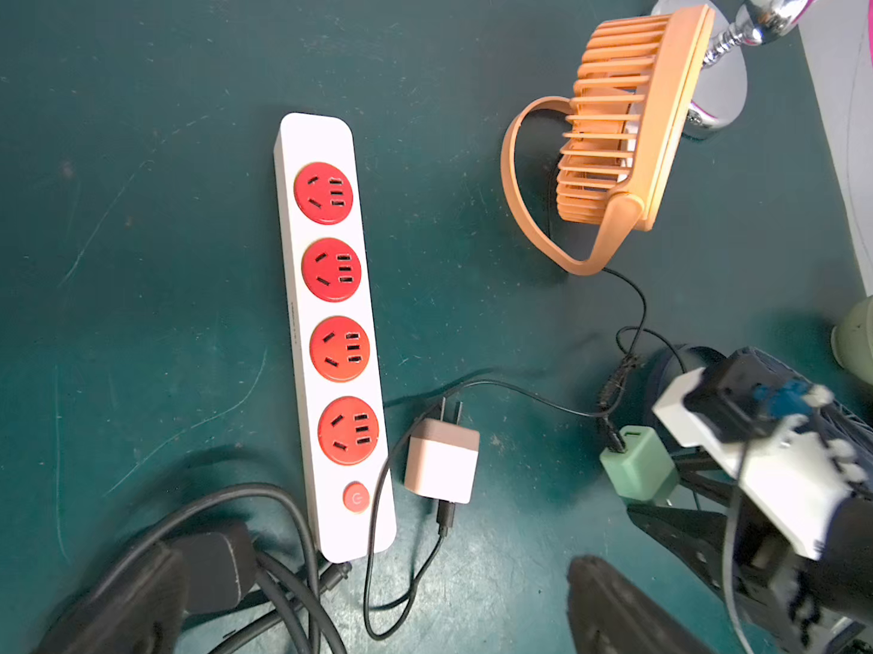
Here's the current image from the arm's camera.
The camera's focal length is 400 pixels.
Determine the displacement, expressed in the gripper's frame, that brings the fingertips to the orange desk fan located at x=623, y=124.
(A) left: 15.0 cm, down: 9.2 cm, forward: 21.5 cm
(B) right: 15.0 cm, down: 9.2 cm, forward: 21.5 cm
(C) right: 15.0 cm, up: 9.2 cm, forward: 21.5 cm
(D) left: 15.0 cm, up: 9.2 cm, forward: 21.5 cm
(C) right: 15.0 cm, up: 9.2 cm, forward: 21.5 cm
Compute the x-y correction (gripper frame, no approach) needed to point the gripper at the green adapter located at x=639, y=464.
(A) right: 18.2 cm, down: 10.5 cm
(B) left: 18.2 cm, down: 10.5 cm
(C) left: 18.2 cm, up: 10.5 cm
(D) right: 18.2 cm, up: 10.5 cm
(A) right: 18.2 cm, down: 10.5 cm
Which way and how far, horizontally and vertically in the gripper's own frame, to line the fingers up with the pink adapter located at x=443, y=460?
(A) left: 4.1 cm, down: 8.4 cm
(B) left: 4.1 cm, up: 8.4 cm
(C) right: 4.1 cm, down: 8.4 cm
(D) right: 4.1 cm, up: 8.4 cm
(C) right: 4.1 cm, down: 8.4 cm
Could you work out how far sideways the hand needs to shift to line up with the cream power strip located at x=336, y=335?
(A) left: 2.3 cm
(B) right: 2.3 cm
(A) left: 2.3 cm
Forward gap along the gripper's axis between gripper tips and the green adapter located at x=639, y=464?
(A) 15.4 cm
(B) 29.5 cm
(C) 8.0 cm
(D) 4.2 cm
(A) 15.4 cm
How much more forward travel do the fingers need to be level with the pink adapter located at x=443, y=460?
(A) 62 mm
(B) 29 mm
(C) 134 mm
(C) 134 mm
